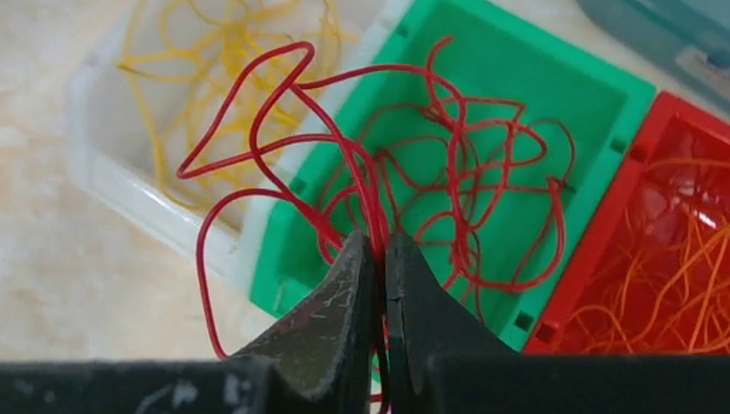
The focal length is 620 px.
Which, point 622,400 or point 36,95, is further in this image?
point 36,95

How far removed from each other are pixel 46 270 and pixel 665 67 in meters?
0.37

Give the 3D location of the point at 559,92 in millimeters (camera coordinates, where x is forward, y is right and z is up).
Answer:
(295, 96, 57)

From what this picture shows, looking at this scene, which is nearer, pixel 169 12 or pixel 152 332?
pixel 169 12

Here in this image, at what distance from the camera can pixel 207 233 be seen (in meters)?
0.31

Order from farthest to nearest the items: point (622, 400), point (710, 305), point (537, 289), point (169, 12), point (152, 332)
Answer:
1. point (152, 332)
2. point (169, 12)
3. point (710, 305)
4. point (537, 289)
5. point (622, 400)

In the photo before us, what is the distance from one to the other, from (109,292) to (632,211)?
0.925 ft

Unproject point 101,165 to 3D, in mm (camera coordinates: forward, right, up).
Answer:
(322, -135, 22)

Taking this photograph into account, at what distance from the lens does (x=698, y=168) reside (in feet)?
0.92

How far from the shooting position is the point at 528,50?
284mm

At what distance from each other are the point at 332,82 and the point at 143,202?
11.7cm

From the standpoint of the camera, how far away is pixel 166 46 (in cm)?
32.3

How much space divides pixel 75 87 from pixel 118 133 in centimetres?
4.2

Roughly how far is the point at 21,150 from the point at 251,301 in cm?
18.2

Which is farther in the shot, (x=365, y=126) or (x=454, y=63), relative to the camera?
(x=454, y=63)

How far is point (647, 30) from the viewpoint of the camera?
1.002ft

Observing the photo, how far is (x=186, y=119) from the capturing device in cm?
36.9

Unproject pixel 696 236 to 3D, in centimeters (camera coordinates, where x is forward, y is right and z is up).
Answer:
(30.4, 17.0, -1.5)

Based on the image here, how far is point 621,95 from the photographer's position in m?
0.27

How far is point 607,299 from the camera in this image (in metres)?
0.28

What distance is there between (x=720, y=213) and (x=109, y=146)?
0.32m

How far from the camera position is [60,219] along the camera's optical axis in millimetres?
366

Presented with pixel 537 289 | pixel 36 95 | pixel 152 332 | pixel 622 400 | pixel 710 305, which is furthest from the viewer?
pixel 36 95
